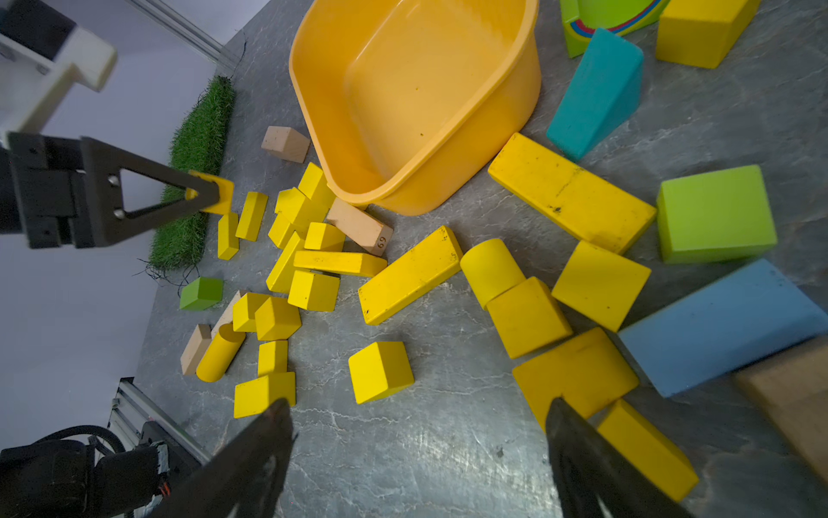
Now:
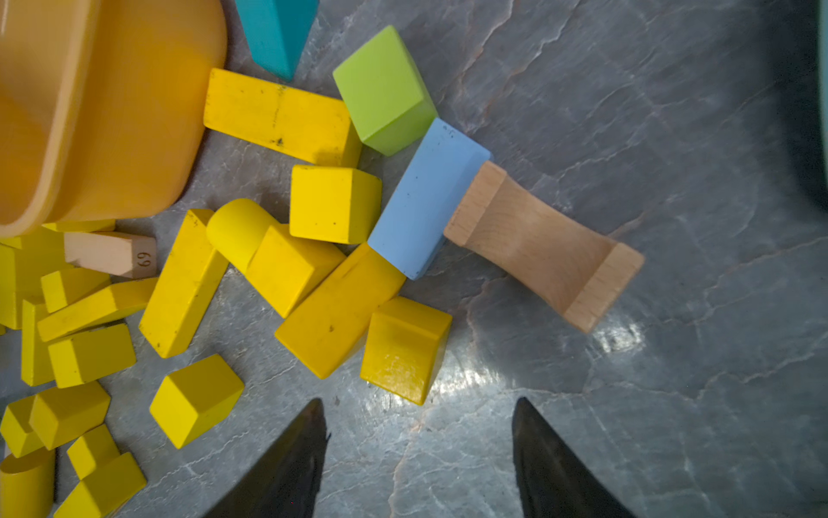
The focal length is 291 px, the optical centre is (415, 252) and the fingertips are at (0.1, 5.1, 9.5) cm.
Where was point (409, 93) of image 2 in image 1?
[760, 233]
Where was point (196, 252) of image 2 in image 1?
[433, 259]
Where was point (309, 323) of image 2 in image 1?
[543, 379]
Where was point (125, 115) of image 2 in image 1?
[453, 149]
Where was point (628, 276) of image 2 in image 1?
out of view
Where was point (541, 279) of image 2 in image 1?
out of view
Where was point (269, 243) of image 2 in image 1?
[524, 291]
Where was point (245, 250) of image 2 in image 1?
[492, 284]
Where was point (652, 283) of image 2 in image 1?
out of view
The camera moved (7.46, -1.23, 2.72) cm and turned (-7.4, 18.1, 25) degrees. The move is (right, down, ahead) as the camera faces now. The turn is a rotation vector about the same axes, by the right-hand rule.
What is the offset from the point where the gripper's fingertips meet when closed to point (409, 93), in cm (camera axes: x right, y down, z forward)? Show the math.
Match in image 1: (760, 233)
Lens distortion: small
Without the rotation = (760, 233) rotated by (7.4, -18.1, -25) degrees = (569, 106)
Disparity in x = 569 - 409 = 160 px
Pixels from centre = 569 - 415 = 154 px
Depth = (focal length × move right - pixels from centre × move ahead) / disparity = (291 × 7.46 - 154 × 2.72) / 160 = (2170.86 - 418.88) / 160 = 1751.98 / 160 = 10.9 cm
Right of the camera ≈ -0.2 cm
Down from the camera ≈ -5.6 cm
Offset = (right, down, depth) - fingertips = (-0.2, -5.6, 10.9) - (0.1, 5.1, 9.5) = (-0.3, -10.7, 1.4) cm
Between the fingers? no
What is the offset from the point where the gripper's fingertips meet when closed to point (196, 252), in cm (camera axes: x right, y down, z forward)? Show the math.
Match in image 1: (433, 259)
Lens distortion: small
Without the rotation = (433, 259) rotated by (7.4, -18.1, -25) degrees = (335, 234)
Disparity in x = 335 - 196 = 139 px
Pixels from centre = 335 - 415 = -80 px
Depth = (focal length × move right - pixels from centre × move ahead) / disparity = (291 × 7.46 - (-80) × 2.72) / 139 = (2170.86 - (-217.6)) / 139 = 2388.46 / 139 = 17.2 cm
Right of the camera = (x - centre x) × depth / focal length = (196 - 415) × 17.2 / 291 = -12.9 cm
Down from the camera = (y - centre y) × depth / focal length = (252 - 252) × 17.2 / 291 = 0.0 cm
Offset = (right, down, depth) - fingertips = (-12.9, 0.0, 17.2) - (0.1, 5.1, 9.5) = (-13.0, -5.1, 7.7) cm
Between the fingers? no
